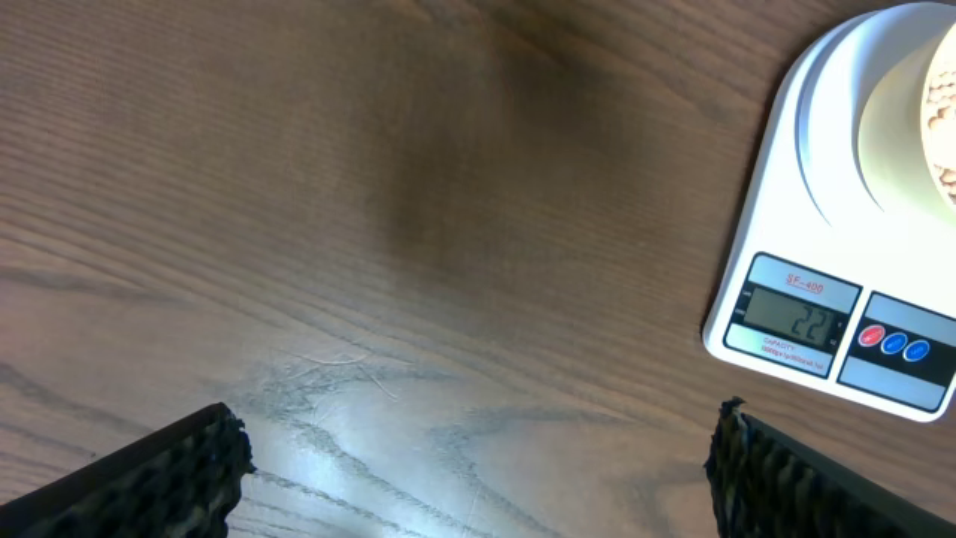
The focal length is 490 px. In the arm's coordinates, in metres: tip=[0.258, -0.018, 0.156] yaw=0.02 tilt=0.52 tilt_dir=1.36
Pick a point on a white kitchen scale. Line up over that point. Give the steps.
White kitchen scale: at (834, 311)
Spot straight below the gripper: (438, 346)
Offset right in the picture ≈ 0.216 m
Offset up in the picture ≈ 0.021 m
Picture right, in the arm's axes = (cos(yaw), sin(yaw)) = (cos(0.02), sin(0.02)) = (1.000, 0.020)
Picture up, in the arm's axes = (-sin(yaw), cos(yaw)) = (-0.020, 1.000)
Move = offset right · picture right + offset up · picture up = 0.216 · (1.000, 0.020) + 0.021 · (-0.020, 1.000) = (0.216, 0.025) m
New position = tip + move = (0.258, -0.018) + (0.216, 0.025) = (0.474, 0.007) m
Distance to move = √(0.216² + 0.025²) = 0.217 m
Already lined up (within 0.02 m)? 0.217 ≥ 0.02, so no
